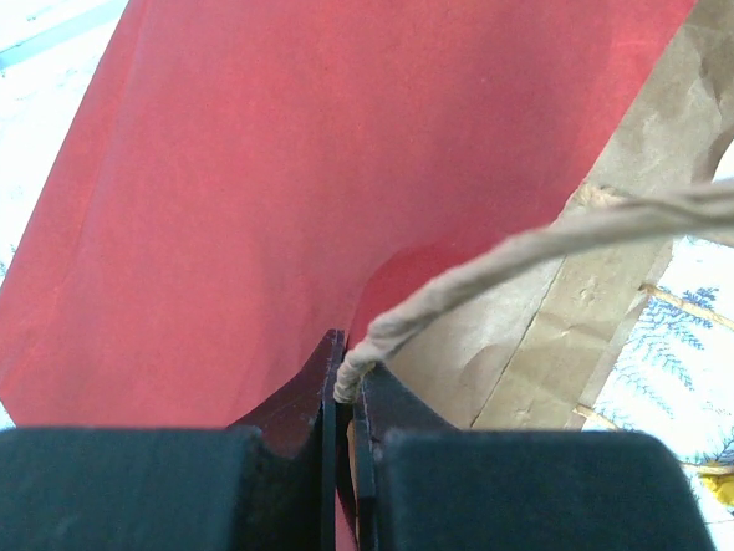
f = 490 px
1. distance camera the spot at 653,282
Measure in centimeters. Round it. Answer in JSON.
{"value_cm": 26}
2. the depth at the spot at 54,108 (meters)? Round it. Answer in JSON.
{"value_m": 0.42}
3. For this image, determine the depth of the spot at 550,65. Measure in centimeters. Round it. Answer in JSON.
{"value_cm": 15}
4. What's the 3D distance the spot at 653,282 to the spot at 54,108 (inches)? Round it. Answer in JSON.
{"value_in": 19}
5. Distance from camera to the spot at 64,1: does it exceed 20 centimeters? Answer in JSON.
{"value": true}
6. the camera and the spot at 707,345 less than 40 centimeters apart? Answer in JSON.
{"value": true}
